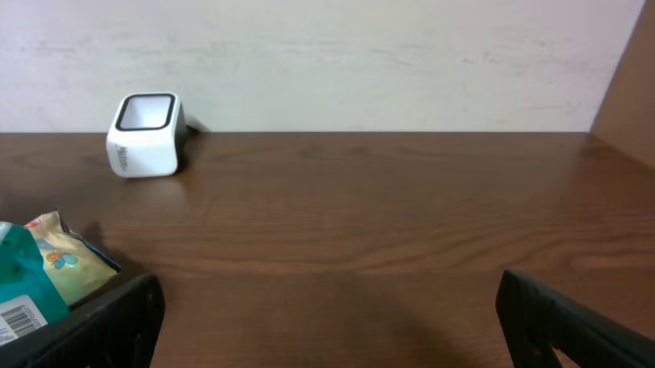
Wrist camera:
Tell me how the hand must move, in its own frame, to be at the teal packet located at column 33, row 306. 163 mm left, 69 mm down and 66 mm forward in the gripper frame.
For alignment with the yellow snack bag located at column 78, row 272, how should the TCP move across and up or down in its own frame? In the gripper's own frame, pointing the fingers straight at the yellow snack bag located at column 78, row 272 calls for a shift of 186 mm left and 94 mm down.
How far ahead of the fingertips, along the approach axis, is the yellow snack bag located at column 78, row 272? Approx. 124 mm.
